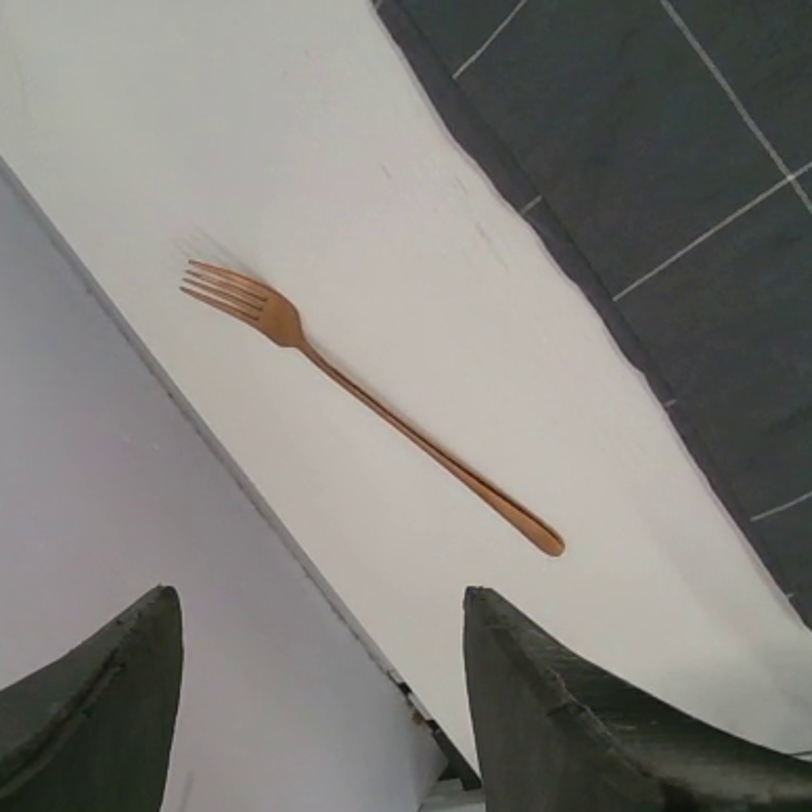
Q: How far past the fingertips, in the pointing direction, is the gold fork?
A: Around 24.3 cm.
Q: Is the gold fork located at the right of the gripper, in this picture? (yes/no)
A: No.
